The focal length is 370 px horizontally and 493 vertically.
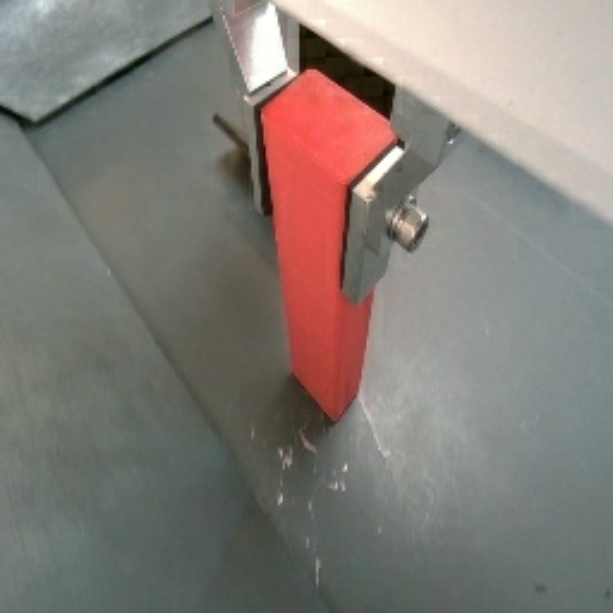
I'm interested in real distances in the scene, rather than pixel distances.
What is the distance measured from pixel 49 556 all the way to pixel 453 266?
271mm

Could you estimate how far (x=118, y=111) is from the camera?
0.37 metres

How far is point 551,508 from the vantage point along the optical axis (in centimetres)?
21.2

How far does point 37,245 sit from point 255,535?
8.00 inches

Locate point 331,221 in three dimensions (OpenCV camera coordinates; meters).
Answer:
(0.011, -0.021, 0.123)

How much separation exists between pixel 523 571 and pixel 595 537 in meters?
0.04

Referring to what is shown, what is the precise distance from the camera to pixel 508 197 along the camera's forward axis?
1.016ft

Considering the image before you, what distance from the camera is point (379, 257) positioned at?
0.418ft

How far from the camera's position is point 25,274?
226 mm

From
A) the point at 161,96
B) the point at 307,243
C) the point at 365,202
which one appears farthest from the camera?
the point at 161,96

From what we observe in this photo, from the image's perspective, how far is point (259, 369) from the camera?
253mm

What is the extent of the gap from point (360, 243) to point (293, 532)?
148 millimetres

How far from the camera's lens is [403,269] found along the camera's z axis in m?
0.28

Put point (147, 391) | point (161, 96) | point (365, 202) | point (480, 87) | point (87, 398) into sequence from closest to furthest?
point (480, 87) < point (365, 202) < point (87, 398) < point (147, 391) < point (161, 96)

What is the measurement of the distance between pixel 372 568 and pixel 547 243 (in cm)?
22.8

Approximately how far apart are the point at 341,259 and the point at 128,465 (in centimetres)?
12.8

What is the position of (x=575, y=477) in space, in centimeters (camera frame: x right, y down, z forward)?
(16.3, 7.6, 21.8)

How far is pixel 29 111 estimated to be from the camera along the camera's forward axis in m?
0.36

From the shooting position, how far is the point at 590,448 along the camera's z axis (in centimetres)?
22.5

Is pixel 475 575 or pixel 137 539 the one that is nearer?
pixel 137 539

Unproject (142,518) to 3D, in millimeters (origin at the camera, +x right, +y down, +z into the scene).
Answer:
(-70, 71, 166)

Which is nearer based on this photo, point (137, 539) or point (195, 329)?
point (137, 539)
